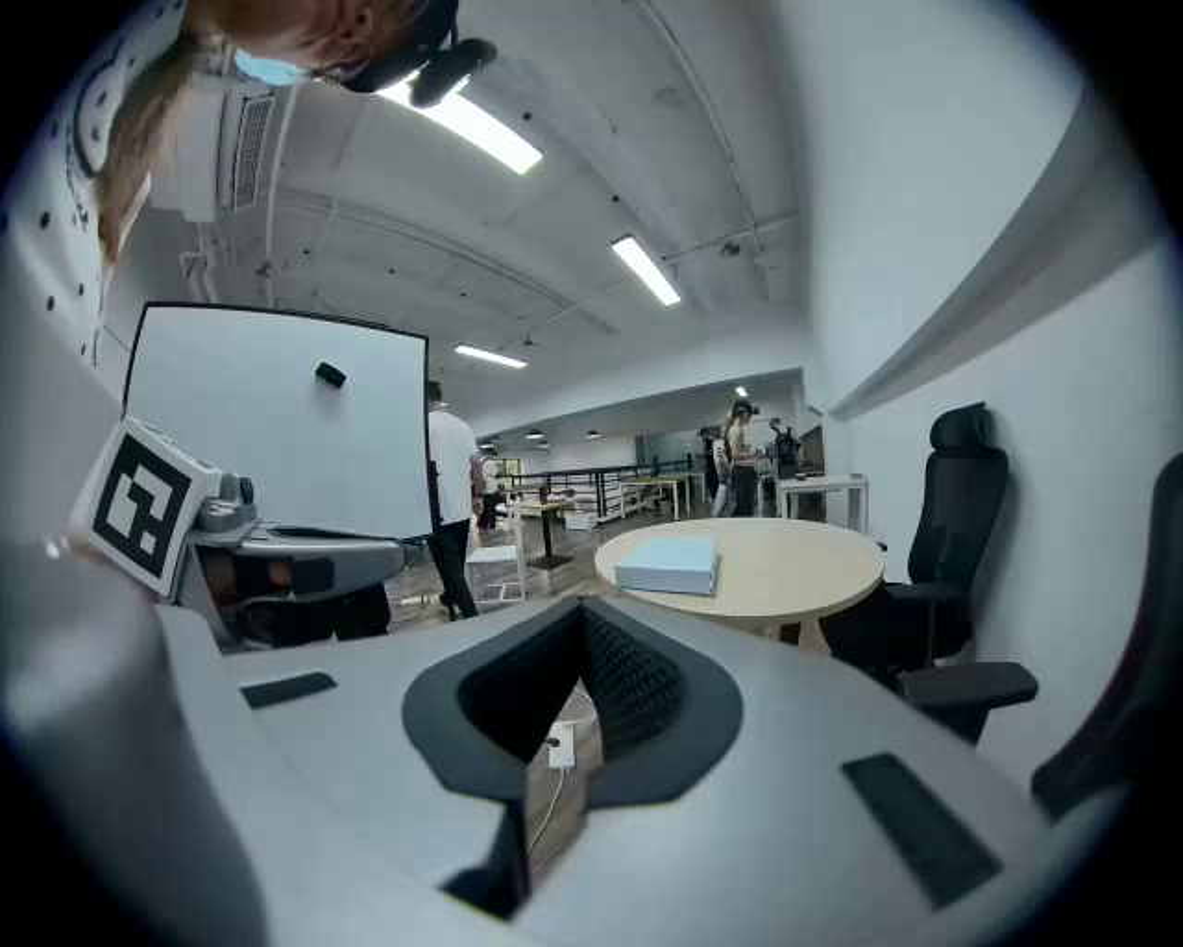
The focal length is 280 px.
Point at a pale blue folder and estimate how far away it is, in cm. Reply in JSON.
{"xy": [668, 566], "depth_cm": 64.8}
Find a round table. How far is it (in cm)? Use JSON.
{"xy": [814, 550], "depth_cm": 72.7}
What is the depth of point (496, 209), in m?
1.99
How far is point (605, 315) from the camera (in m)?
4.04
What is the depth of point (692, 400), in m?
5.53
